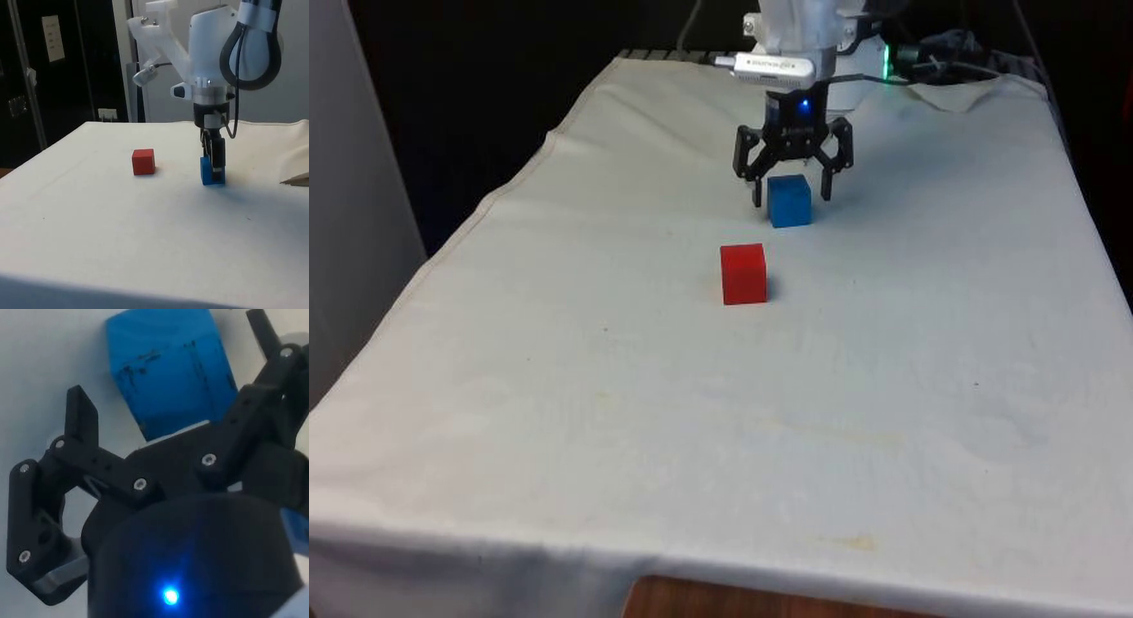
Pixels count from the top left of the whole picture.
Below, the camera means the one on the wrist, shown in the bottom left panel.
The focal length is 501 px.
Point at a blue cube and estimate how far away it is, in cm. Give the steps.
Position in the image: (167, 358)
Edge pixels: (117, 387), (222, 343)
Apparent size = √((222 − 117)² + (387 − 343)²) = 114 px
True size ≈ 4.8 cm
Distance = focal length × true size / apparent size = 501 × 4.8 / 114 = 21.1 cm
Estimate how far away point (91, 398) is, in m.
0.289
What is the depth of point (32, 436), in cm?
30.5
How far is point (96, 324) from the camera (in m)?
0.260
